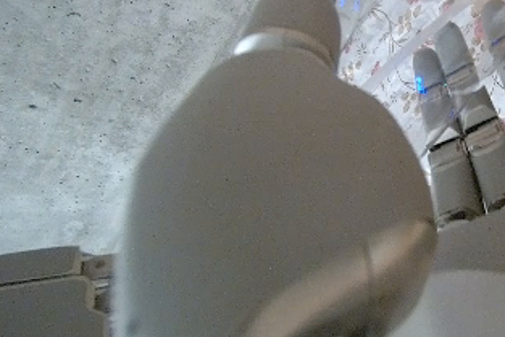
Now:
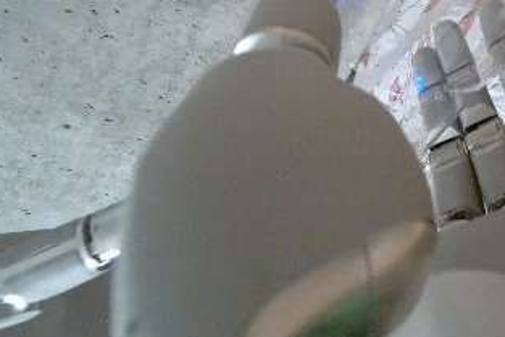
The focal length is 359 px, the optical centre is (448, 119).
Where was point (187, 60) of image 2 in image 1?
[160, 40]
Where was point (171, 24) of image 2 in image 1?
[143, 3]
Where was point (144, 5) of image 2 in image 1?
out of view
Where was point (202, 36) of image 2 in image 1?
[175, 15]
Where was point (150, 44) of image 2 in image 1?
[120, 23]
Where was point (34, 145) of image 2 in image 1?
out of view
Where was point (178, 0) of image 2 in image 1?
out of view
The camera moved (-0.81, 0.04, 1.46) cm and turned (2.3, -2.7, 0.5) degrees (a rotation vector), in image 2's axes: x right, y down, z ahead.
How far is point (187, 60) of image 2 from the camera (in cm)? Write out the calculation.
Match in image 1: (160, 40)
Lens distortion: small, but non-square pixels can throw off triangulation
Depth ≈ 71.0 cm
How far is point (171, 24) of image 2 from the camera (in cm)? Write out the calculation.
Match in image 1: (143, 3)
Lens distortion: small, but non-square pixels can throw off triangulation
Depth ≈ 66.6 cm
